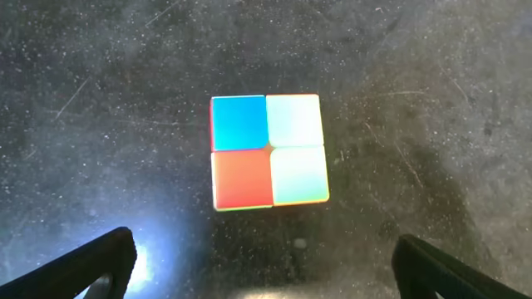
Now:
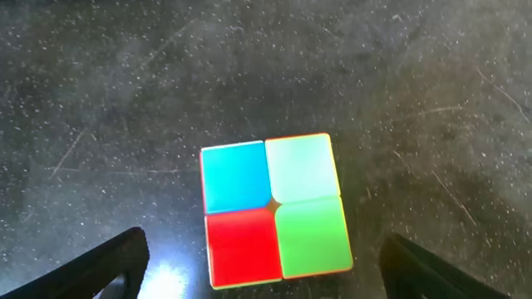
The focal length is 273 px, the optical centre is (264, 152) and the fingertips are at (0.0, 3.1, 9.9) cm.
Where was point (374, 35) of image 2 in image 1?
[359, 22]
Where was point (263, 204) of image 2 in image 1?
[261, 146]
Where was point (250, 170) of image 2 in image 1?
[252, 118]
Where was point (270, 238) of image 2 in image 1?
[265, 173]
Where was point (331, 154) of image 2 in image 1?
[319, 112]
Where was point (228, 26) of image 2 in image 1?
out of view
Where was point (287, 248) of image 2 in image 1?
[278, 182]
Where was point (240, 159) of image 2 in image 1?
[245, 108]
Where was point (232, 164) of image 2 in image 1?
[237, 111]
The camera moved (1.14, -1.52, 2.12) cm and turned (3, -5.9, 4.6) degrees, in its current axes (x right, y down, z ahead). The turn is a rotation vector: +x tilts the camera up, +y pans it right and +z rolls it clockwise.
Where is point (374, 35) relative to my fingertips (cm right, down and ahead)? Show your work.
Match in image 1: (359, 22)
Lens distortion: small
With the camera's turn undone = (359, 22) rotated by (-3, 5.9, -4.6) degrees = (378, 26)
Shift in y = 26 - 35 = -9 px, too small to triangulate
Depth: about 16.6 cm
Right of the camera = (x - centre x) * depth / focal length = (374 - 264) * 16.6 / 273 = 6.7 cm
Down from the camera = (y - centre y) * depth / focal length = (35 - 152) * 16.6 / 273 = -7.1 cm
Offset = (right, down, depth) - fingertips = (6.7, -7.1, 16.6) - (0.0, 3.1, 9.9) = (6.7, -10.2, 6.7) cm
Between the fingers? no
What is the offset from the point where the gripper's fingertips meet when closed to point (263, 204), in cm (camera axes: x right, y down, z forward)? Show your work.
Match in image 1: (261, 146)
Lens distortion: small
With the camera's turn undone = (261, 146) rotated by (-3, 5.9, -4.6) degrees = (289, 159)
Shift in y = 159 - 204 = -45 px
Pixels from centre = 159 - 152 = 7 px
Depth = (focal length * move down - pixels from centre * move ahead) / shift = (273 * (-1.52) - 7 * 2.12) / (-45) = (-414.96 - 14.84) / (-45) = -429.8 / (-45) = 9.6 cm
Right of the camera = (x - centre x) * depth / focal length = (263 - 264) * 9.6 / 273 = 0.0 cm
Down from the camera = (y - centre y) * depth / focal length = (204 - 152) * 9.6 / 273 = 1.8 cm
Offset = (right, down, depth) - fingertips = (0.0, 1.8, 9.6) - (0.0, 3.1, 9.9) = (0.0, -1.3, -0.3) cm
Between the fingers? maybe
